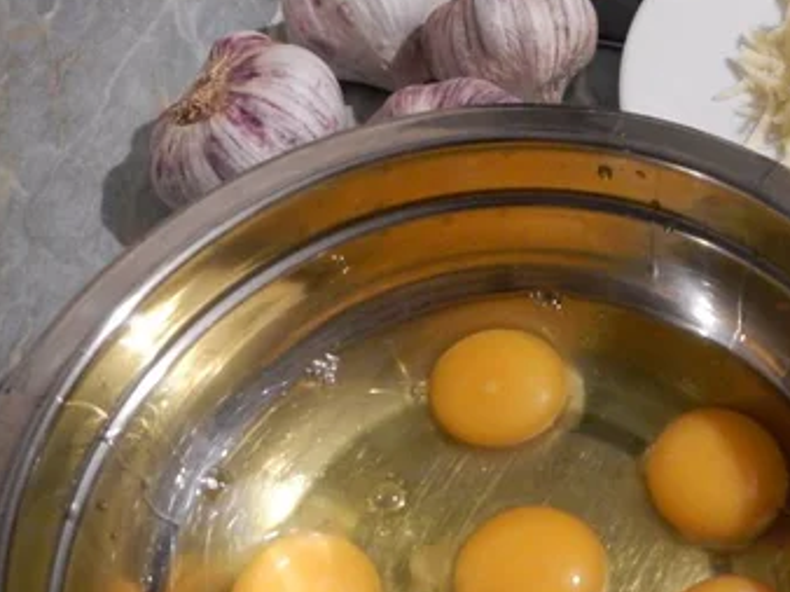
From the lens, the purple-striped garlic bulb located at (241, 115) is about 49.9 centimeters away.
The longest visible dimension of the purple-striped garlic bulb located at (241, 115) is 5.7 centimeters.
